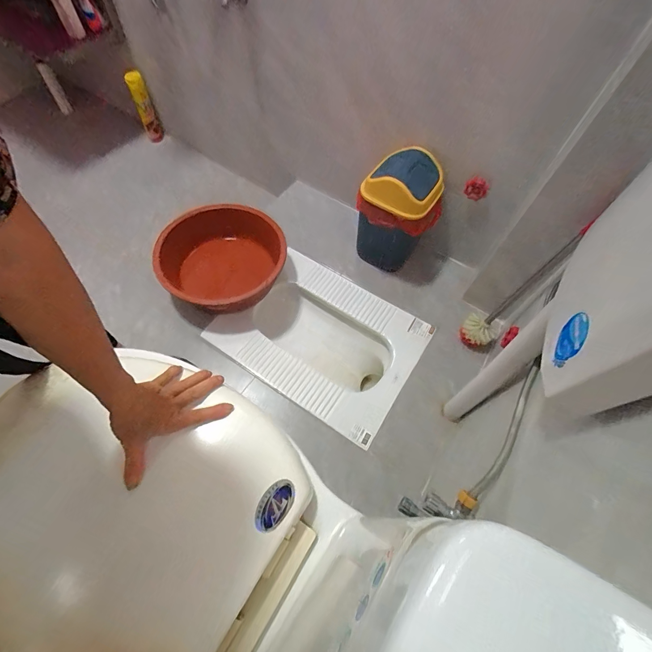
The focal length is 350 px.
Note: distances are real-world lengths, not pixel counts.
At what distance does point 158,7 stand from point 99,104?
60.2 cm

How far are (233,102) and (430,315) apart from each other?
3.365 ft

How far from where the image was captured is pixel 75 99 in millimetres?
1530

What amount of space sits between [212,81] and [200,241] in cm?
58.6

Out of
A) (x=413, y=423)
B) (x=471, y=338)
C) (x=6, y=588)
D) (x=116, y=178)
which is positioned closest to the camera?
(x=6, y=588)

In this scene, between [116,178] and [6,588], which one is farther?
[116,178]

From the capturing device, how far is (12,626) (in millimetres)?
355

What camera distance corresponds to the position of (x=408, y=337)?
1.114 m

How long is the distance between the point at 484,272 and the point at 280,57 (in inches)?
38.07

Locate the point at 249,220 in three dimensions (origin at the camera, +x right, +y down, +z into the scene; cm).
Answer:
(-24.8, -34.5, 113.0)

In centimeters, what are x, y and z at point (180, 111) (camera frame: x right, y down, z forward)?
(-60.4, -89.3, 144.4)

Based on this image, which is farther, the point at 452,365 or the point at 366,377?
the point at 366,377

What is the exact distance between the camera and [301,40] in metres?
1.041

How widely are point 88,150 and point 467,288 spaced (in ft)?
5.944

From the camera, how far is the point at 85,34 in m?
1.319

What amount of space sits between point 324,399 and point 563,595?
0.818 meters

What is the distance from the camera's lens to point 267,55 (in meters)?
1.149

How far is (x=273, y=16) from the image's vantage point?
1.026 meters

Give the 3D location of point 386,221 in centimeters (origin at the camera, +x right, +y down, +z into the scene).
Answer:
(17.7, -30.6, 101.2)

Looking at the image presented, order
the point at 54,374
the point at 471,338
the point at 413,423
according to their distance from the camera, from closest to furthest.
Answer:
the point at 54,374 < the point at 413,423 < the point at 471,338

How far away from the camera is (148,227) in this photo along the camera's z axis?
1527 millimetres

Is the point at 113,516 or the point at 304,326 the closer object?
the point at 113,516

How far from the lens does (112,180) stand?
1569 mm
